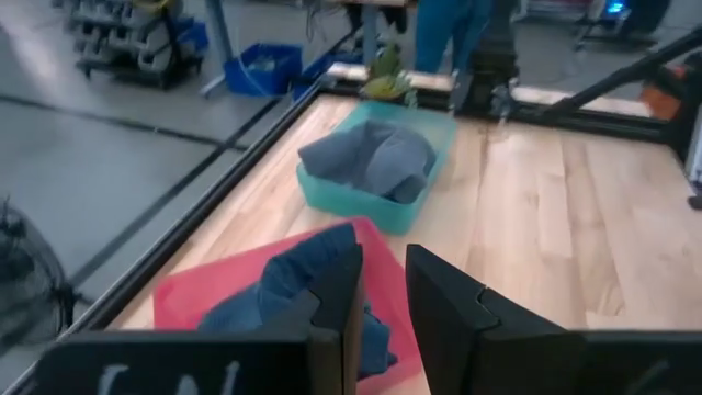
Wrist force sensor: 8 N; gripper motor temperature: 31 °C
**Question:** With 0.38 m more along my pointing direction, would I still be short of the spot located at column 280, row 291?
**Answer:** nope

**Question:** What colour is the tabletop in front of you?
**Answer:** Light wood brown

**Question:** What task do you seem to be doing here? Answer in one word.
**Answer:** Sorting

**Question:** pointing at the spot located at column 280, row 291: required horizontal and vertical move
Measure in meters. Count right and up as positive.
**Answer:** [-0.080, -0.139]

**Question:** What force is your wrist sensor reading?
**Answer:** 8 N

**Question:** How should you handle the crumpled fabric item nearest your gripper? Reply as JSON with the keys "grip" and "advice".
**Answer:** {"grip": "gentle pinch", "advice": "Pinch a raised fold, close the fingers fully on the fabric, and lift slowly so it doesn't snag or slip."}

